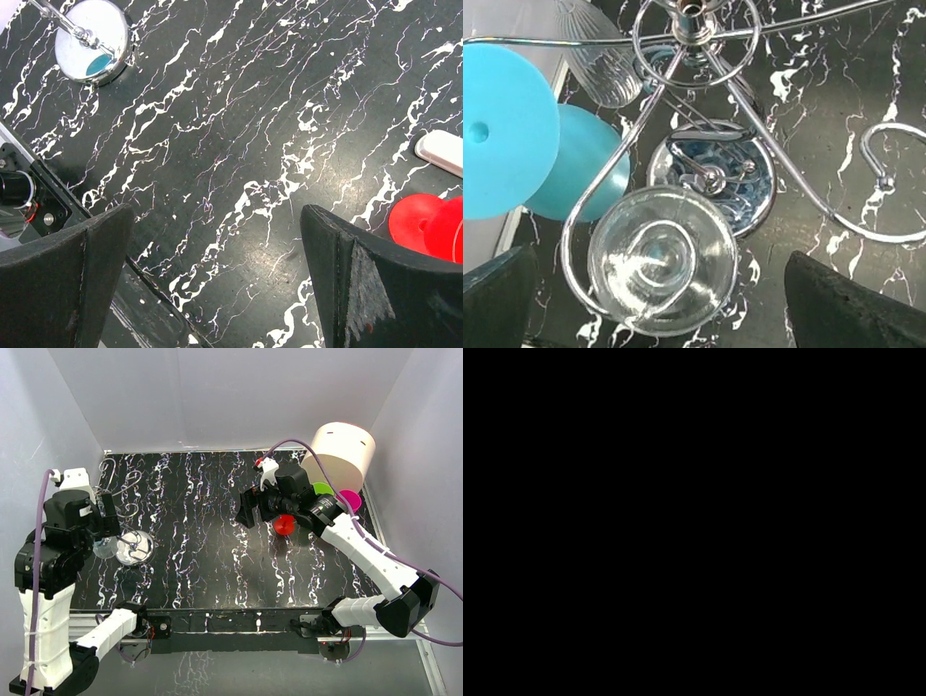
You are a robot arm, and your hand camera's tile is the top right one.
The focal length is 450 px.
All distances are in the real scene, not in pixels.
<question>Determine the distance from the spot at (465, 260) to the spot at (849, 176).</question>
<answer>17.3 inches.</answer>
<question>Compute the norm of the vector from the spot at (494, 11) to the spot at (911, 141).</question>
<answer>18.1 inches.</answer>
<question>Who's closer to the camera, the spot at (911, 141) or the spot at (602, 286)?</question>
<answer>The spot at (602, 286).</answer>
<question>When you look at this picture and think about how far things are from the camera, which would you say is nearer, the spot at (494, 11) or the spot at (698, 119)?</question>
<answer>The spot at (494, 11).</answer>
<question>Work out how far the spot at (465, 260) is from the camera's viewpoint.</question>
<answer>19.2 inches.</answer>
